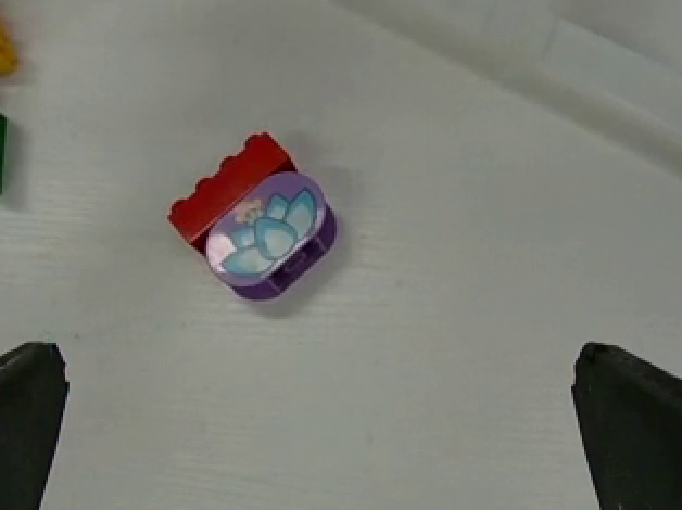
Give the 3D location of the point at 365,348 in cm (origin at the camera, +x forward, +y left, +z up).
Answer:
(40.5, -1.2, -4.4)

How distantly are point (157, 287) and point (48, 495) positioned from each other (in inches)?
4.45

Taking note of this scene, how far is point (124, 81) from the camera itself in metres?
0.464

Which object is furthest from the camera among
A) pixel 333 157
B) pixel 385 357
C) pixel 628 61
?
pixel 333 157

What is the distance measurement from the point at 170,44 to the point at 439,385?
0.769 ft

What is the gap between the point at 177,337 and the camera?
42.0 cm

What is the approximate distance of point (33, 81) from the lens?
1.553ft

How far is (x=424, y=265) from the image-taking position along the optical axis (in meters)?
0.410

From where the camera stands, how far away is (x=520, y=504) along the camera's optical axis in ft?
1.234

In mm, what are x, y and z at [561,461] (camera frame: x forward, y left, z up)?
(378, -96, -90)

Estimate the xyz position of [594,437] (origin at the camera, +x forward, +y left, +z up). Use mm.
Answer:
(141, -41, -30)

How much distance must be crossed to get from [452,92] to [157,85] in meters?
0.158

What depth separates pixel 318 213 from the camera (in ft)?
1.289

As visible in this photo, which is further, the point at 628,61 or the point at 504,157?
the point at 504,157

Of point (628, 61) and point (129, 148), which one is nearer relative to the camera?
point (628, 61)

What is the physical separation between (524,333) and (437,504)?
8.6 cm

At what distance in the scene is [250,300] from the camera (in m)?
0.420

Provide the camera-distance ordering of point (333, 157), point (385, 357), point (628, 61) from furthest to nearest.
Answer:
point (333, 157) → point (385, 357) → point (628, 61)

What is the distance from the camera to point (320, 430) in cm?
39.8

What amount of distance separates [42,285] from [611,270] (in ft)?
0.926

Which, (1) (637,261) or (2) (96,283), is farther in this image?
(2) (96,283)

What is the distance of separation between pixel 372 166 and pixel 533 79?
9.0 centimetres

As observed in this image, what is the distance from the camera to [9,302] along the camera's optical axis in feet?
1.442
